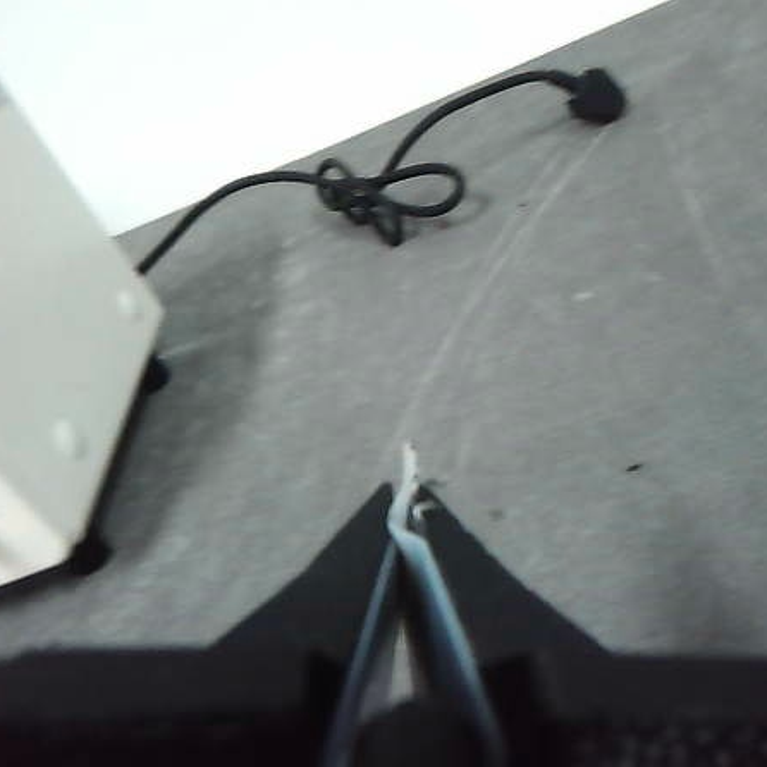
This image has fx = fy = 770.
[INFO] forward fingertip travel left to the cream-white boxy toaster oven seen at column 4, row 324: 19.3 cm
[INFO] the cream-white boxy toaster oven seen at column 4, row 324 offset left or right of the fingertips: 16.7 cm to the left
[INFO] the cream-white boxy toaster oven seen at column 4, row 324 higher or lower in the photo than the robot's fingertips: higher
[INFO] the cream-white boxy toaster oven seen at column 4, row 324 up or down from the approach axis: down
